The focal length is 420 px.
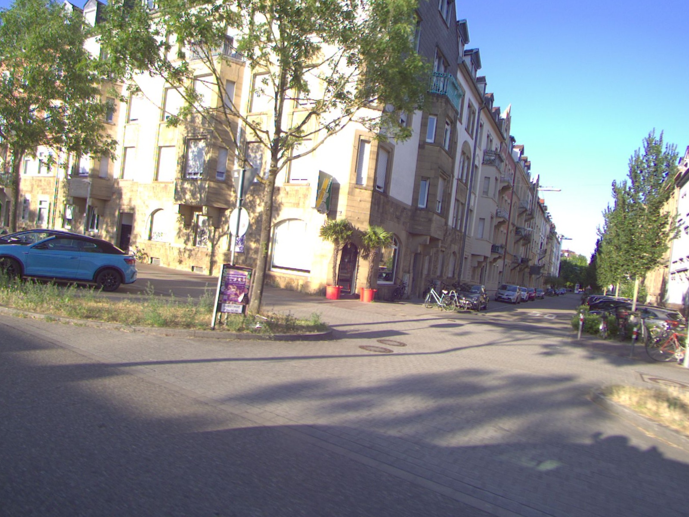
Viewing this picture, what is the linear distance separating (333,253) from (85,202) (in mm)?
20589

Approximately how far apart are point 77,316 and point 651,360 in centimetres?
1445

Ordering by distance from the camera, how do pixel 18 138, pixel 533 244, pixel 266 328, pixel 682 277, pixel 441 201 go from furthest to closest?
pixel 533 244, pixel 682 277, pixel 441 201, pixel 18 138, pixel 266 328

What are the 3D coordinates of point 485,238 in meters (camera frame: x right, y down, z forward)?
(12.08, -1.63, 37.06)

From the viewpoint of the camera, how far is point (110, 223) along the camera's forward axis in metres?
27.7

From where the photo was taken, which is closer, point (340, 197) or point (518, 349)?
point (518, 349)

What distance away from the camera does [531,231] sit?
65.1m

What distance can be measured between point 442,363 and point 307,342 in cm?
282

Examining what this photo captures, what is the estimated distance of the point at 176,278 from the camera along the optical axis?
64.4ft

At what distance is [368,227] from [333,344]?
10.7m

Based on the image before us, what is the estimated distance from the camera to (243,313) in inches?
330

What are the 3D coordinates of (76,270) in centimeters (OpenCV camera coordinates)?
(-807, 36, 1252)

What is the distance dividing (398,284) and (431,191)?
5340 mm

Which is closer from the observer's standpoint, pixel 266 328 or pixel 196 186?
pixel 266 328

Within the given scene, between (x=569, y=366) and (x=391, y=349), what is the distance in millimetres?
4343

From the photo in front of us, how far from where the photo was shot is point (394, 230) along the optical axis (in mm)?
21956

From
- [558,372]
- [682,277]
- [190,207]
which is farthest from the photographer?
[682,277]

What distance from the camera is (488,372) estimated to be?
8.46 metres

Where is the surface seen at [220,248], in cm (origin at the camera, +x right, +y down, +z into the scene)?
(-669, -53, 2273)

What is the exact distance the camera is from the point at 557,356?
11357 millimetres

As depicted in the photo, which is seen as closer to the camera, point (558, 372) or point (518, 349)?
point (558, 372)

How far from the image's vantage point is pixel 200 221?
2387cm

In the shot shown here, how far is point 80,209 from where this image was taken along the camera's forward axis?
2902 centimetres
